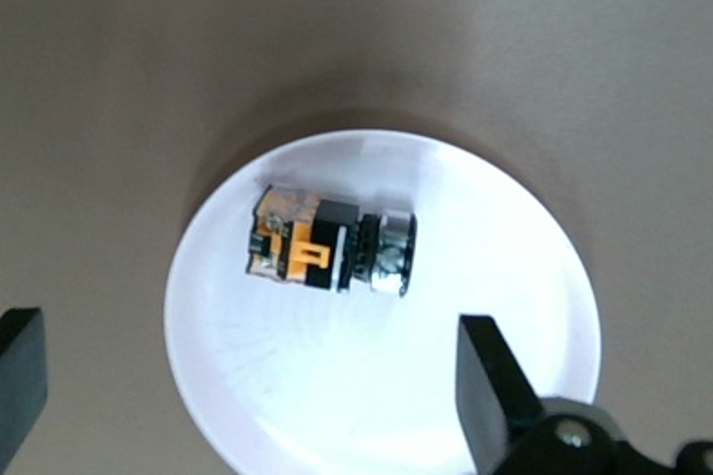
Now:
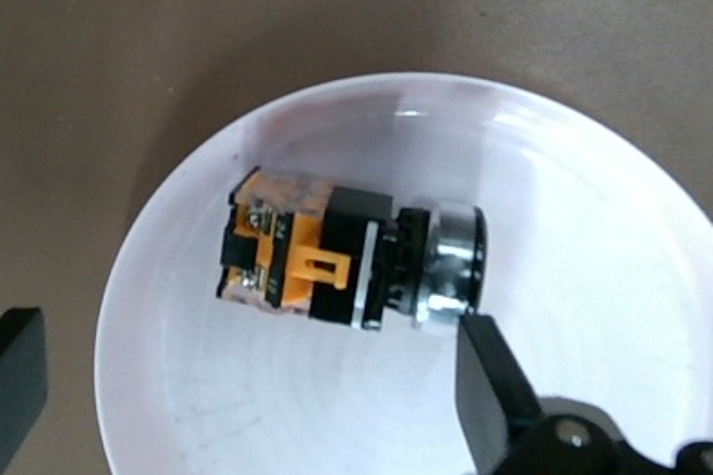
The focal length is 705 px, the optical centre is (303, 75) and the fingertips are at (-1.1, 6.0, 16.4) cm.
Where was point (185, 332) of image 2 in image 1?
[224, 295]
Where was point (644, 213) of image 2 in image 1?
[527, 224]
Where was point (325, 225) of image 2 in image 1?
[313, 228]
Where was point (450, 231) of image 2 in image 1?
[393, 230]
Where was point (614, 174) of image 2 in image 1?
[508, 198]
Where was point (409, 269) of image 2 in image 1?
[367, 254]
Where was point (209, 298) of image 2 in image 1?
[240, 273]
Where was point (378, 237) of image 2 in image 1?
[346, 235]
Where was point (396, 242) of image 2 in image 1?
[358, 238]
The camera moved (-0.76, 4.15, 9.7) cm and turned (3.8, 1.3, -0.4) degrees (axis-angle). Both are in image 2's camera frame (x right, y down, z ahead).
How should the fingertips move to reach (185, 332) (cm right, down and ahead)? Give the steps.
Match in image 1: (224, 295)
Lens distortion: small
Without the rotation = (224, 295) rotated by (-3.8, -1.3, 0.4) degrees = (204, 348)
Shift in x = 204 - 185 = 19 px
Pixels from centre = 204 - 303 = -99 px
Depth = (focal length * move right - pixels from centre * move ahead) / shift = (705 * (-0.76) - (-99) * 9.7) / 19 = (-535.8 - (-960.3)) / 19 = 424.5 / 19 = 22.3 cm
Right of the camera = (x - centre x) * depth / focal length = (185 - 303) * 22.3 / 705 = -3.7 cm
Down from the camera = (y - centre y) * depth / focal length = (332 - 75) * 22.3 / 705 = 8.1 cm
From the fingertips = (right, down, depth) - fingertips = (-3.7, 8.1, 22.3) - (-1.1, 6.0, 16.4) = (-2.6, 2.1, 5.9) cm
Between the fingers? no
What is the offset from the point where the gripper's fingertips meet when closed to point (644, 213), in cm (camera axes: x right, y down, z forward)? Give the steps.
Match in image 1: (527, 224)
Lens distortion: small
Without the rotation = (527, 224) rotated by (-3.8, -1.3, 0.4) degrees = (512, 274)
Shift in x = 512 - 644 = -132 px
Pixels from centre = 512 - 303 = 209 px
Depth = (focal length * move right - pixels from centre * move ahead) / shift = (705 * (-0.76) - 209 * 9.7) / (-132) = (-535.8 - 2027.3) / (-132) = -2563.1 / (-132) = 19.4 cm
Right of the camera = (x - centre x) * depth / focal length = (644 - 303) * 19.4 / 705 = 9.4 cm
Down from the camera = (y - centre y) * depth / focal length = (213 - 75) * 19.4 / 705 = 3.8 cm
From the fingertips = (right, down, depth) - fingertips = (9.4, 3.8, 19.4) - (-1.1, 6.0, 16.4) = (10.5, -2.2, 3.0) cm
Between the fingers? no
